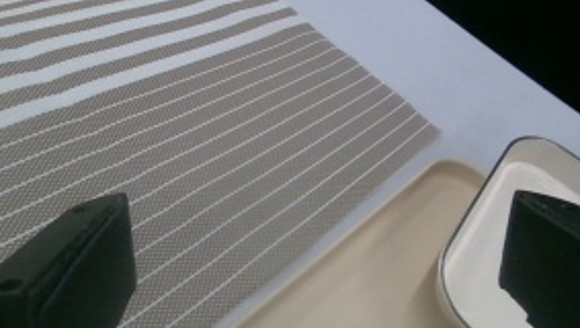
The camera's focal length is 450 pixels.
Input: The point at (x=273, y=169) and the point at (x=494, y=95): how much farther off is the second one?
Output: Approximately 15.0 cm.
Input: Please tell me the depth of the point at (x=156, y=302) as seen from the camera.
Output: Estimated at 20.0 cm.
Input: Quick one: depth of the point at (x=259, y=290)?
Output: Its depth is about 22.1 cm.
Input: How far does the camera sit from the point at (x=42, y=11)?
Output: Maybe 30.2 cm.
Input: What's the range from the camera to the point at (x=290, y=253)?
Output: Somewhere near 24.1 cm.
